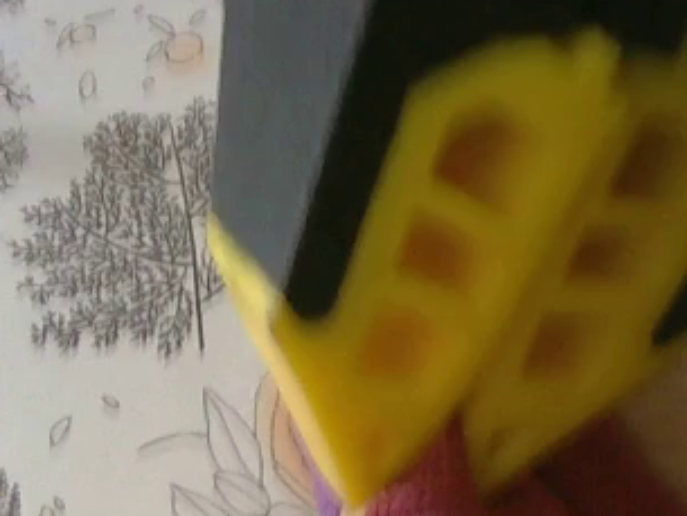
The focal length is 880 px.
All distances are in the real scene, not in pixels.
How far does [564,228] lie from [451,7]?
0.088 ft

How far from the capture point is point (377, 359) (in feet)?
0.30

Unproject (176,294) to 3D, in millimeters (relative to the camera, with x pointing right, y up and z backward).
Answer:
(-31, -7, -168)

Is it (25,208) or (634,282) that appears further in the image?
(25,208)

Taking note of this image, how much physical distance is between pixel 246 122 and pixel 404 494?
0.04 m

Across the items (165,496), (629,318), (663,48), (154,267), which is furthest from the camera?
(154,267)

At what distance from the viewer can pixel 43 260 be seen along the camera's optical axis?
0.18m

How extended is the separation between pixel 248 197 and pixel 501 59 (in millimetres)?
33

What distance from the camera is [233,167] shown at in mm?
99

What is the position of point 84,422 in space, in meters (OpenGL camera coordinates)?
(-0.045, -0.029, -0.158)

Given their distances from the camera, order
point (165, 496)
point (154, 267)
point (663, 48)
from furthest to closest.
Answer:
1. point (154, 267)
2. point (165, 496)
3. point (663, 48)

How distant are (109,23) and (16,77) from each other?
0.02m

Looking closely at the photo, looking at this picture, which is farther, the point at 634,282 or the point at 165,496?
the point at 165,496

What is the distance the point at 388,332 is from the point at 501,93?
2.9 centimetres

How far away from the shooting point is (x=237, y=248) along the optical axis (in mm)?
95

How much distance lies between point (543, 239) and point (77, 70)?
0.486ft

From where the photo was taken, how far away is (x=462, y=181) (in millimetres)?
81

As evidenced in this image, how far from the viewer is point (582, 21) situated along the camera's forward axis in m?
0.07

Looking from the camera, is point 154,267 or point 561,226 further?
point 154,267

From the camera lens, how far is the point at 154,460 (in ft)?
0.50

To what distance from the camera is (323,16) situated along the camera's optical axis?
7.5 cm

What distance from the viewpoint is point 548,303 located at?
92 millimetres

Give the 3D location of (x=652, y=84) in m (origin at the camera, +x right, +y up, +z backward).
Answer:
(0.028, 0.016, -0.077)
